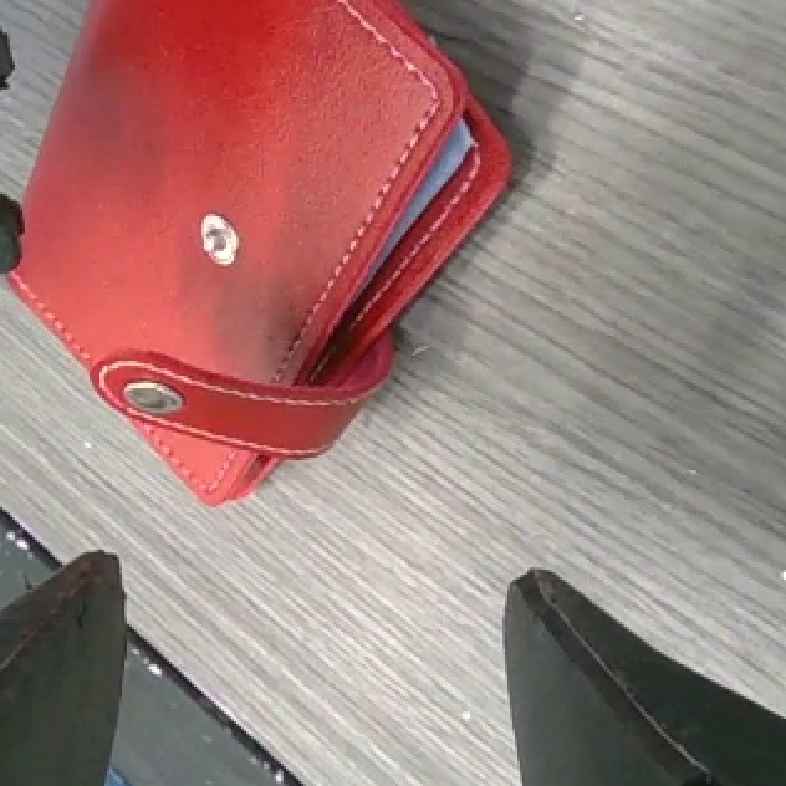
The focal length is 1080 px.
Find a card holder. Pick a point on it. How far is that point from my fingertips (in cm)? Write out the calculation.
Where the fingertips would meet: pixel (312, 586), depth ≈ 14.9 cm
Card holder: pixel (272, 162), depth ≈ 17.0 cm
Ahead = object depth - fingertip depth = 17.0 - 14.9 = 2.1 cm
Right of the fingertips ≈ -0.7 cm
Down from the fingertips ≈ -6.5 cm
Total distance = √(ahead² + right² + down²) = √(2.1² + (-0.7)² + (-6.5)²) = 6.9 cm
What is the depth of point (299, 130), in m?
0.16
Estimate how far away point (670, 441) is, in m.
0.16
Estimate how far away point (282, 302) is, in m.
0.18
